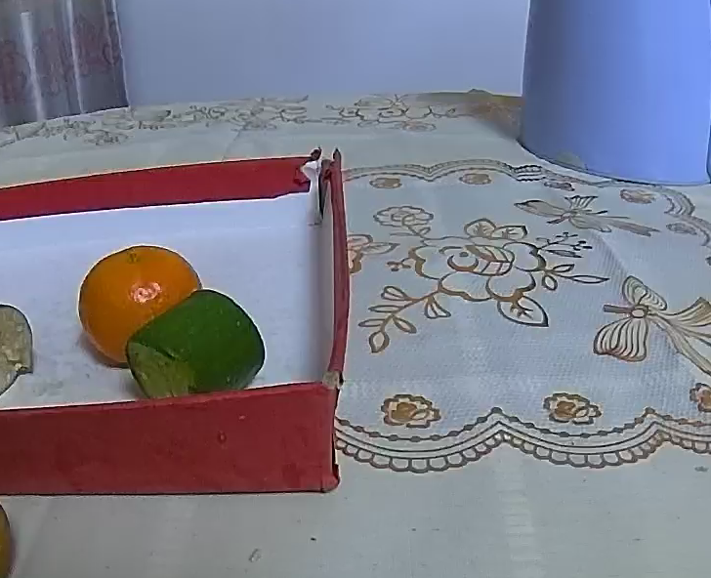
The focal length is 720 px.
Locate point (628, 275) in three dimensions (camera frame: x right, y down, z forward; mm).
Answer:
(119, -9, 304)

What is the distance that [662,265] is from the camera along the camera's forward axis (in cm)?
31.7

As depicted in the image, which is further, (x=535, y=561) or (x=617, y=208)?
(x=617, y=208)

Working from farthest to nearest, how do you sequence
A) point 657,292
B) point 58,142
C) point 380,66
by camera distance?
1. point 380,66
2. point 58,142
3. point 657,292

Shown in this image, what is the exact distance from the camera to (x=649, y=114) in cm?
42.6

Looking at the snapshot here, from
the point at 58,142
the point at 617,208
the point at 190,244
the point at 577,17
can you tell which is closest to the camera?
the point at 190,244

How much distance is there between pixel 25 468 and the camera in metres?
0.175

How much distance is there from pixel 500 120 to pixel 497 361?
1.167 ft

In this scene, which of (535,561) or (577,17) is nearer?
(535,561)

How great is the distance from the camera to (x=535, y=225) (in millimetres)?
357

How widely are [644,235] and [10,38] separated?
1.148 metres

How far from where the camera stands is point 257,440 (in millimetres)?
175

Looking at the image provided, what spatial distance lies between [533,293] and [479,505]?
0.417 ft

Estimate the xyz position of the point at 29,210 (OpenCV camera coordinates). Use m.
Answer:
(-0.157, -0.043, 0.332)

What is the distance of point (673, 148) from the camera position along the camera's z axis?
0.432 metres

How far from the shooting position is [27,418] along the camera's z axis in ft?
0.544

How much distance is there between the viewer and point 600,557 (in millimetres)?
163

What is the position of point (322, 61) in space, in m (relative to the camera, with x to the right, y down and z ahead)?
(-0.046, -0.371, 1.145)

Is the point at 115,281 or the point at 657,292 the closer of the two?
the point at 115,281

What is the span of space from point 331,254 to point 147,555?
13.3cm

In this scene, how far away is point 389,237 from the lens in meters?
0.342

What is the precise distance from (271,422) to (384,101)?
0.497 m

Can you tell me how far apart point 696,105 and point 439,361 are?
11.67 inches
